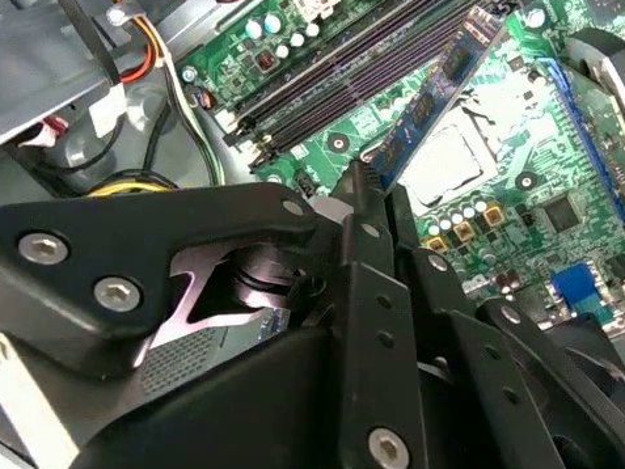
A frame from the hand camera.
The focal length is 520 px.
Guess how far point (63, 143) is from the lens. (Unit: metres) 0.307
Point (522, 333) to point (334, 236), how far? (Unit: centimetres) 4.8
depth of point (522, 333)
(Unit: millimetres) 116
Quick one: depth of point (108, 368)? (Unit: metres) 0.074
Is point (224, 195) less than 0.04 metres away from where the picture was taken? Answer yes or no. No.
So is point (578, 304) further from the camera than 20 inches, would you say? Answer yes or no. No.
